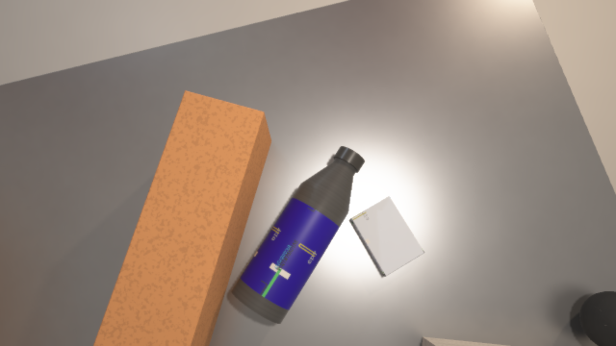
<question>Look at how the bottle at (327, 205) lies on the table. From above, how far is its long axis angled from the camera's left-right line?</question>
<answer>58 deg.</answer>
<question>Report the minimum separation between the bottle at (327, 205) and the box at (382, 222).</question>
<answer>0.4 inches.</answer>
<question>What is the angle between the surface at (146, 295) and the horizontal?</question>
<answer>0 deg.</answer>
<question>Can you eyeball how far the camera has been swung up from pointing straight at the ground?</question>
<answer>11 deg.</answer>
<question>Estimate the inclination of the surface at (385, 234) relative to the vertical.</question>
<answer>90 deg.</answer>
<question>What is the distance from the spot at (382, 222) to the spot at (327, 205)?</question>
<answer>2.9 inches.</answer>
